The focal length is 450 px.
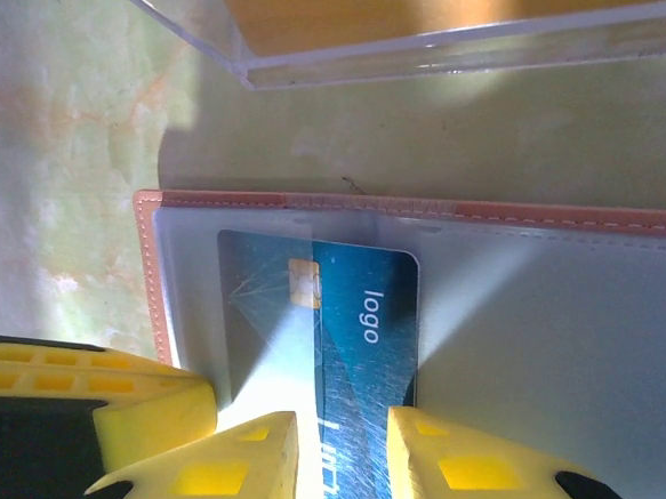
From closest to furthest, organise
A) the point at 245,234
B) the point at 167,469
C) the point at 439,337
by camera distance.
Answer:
1. the point at 167,469
2. the point at 439,337
3. the point at 245,234

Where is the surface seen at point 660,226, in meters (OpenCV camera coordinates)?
(0.052, -0.004, 0.070)

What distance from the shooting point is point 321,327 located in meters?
0.100

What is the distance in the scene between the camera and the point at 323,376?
0.103m

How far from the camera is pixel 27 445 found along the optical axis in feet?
0.279

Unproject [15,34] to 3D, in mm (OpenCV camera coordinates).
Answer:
(-123, -83, 172)

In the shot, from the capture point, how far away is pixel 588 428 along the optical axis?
3.13 inches

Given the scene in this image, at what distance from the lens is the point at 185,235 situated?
12.2 centimetres

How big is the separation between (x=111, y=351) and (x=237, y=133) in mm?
76

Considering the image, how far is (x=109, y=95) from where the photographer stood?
14.6cm

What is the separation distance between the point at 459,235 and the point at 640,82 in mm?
37

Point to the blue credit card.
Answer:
[360,290]

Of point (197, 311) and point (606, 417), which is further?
point (197, 311)

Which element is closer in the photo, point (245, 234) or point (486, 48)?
point (486, 48)

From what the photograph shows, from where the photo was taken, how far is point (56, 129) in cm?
16.9

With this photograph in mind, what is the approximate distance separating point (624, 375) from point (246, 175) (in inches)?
3.73

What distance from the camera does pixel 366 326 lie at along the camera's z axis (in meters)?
0.094
